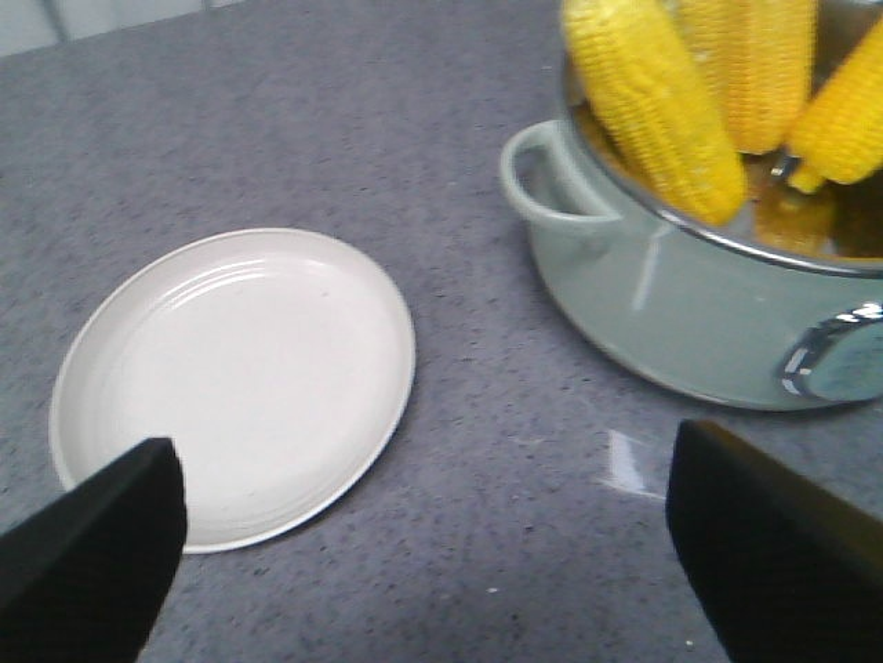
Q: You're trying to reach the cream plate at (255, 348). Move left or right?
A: Pretty sure it's left.
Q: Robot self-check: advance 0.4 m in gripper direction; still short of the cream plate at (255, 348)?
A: No.
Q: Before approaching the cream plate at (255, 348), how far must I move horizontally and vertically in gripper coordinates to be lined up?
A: Move the gripper 0.097 m to the left and 0.106 m down.
